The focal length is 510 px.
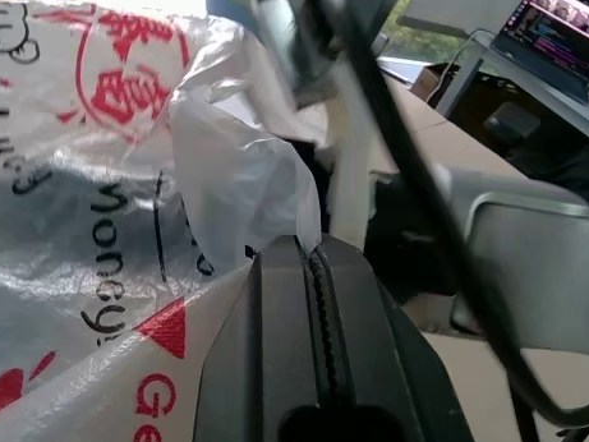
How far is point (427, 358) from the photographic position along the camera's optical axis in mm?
70

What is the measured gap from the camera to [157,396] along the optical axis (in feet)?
0.30

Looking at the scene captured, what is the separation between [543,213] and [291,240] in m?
0.11

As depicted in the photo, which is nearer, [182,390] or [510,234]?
[182,390]

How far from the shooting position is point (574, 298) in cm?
17.7

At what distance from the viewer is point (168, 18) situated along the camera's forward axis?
0.15m

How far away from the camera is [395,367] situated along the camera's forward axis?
2.57 inches

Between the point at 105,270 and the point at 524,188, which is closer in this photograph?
the point at 105,270

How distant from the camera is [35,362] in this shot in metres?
0.10

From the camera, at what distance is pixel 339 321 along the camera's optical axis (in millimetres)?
70

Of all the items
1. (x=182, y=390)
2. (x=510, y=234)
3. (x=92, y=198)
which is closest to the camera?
(x=182, y=390)

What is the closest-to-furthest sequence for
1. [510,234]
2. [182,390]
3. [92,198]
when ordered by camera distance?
1. [182,390]
2. [92,198]
3. [510,234]

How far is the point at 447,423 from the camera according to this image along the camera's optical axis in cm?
6.3

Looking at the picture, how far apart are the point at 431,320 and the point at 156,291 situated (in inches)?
4.51

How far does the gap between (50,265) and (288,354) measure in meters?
0.08

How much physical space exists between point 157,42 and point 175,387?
10.3cm

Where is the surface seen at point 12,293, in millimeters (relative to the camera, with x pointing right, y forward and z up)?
(-65, 111, -17)

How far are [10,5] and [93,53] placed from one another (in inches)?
1.17

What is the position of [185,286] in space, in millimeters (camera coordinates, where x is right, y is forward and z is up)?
(-26, 121, -16)

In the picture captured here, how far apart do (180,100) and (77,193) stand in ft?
0.12

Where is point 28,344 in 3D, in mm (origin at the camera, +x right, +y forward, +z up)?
(-58, 105, -27)

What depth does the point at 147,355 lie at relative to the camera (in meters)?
0.09

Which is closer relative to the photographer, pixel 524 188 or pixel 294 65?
pixel 294 65
